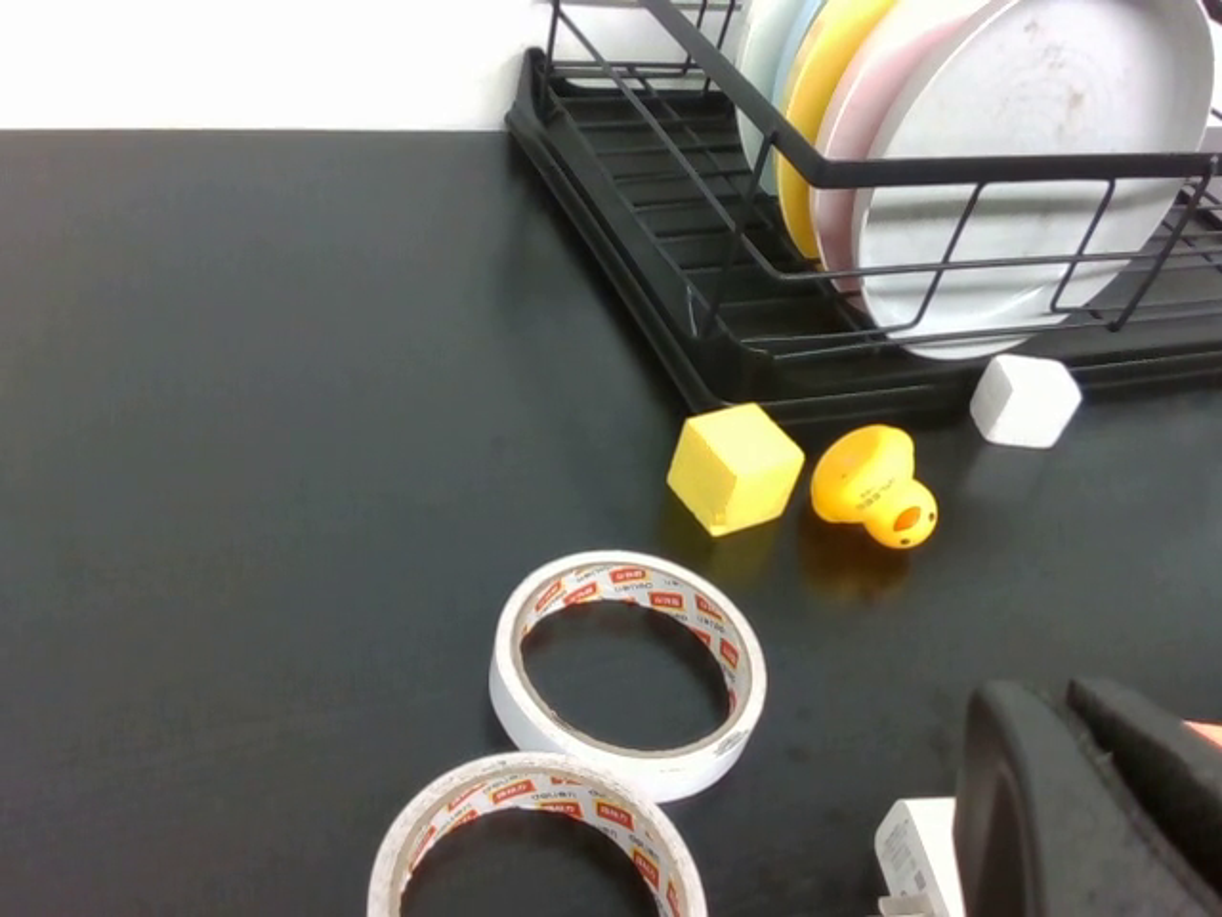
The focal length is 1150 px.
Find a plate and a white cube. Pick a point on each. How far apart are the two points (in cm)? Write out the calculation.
Plate: pixel (1037, 77), depth ≈ 51.7 cm
White cube: pixel (1024, 402), depth ≈ 53.9 cm
Gap in the image plane ≈ 14.3 cm
Depth gap = 53.9 − 51.7 = 2.2 cm
Distance = √(gap in the image plane² + depth gap²) = √(14.3² + 2.2²) = 14.5 cm
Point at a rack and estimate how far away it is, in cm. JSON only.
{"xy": [631, 142], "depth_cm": 69.6}
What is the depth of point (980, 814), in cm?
10.6
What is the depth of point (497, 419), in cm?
49.8
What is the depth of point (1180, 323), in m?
0.647
